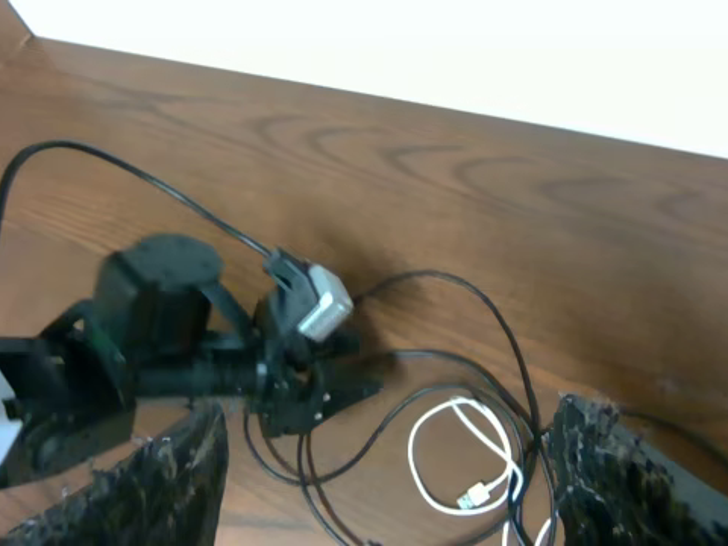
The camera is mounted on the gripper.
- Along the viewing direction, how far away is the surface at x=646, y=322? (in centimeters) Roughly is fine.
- 48 cm.
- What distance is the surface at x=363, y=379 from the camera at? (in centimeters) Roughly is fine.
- 41 cm.
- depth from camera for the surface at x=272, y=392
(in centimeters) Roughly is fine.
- 38 cm.
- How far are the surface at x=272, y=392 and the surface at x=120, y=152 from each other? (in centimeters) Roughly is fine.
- 50 cm.
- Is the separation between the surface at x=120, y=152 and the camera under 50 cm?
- No.
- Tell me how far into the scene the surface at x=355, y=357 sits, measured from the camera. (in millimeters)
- 505 mm.
